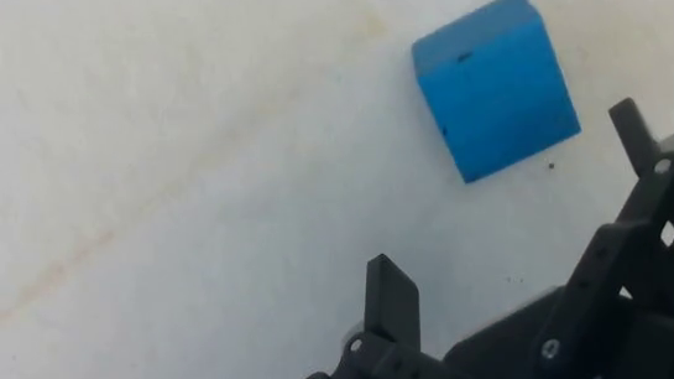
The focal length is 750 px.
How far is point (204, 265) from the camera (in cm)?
37.9
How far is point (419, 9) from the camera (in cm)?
31.3
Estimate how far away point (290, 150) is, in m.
0.346
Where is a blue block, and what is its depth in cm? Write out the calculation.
Location: (490, 78)
Edge pixels: (433, 115), (555, 58)
Size in pixels = sqrt((555 - 433)^2 + (115 - 58)^2) = 135 px
Real size ≈ 4.7 cm
Depth = focal length * real size / size in pixels = 750 * 4.7 / 135 = 26.1 cm
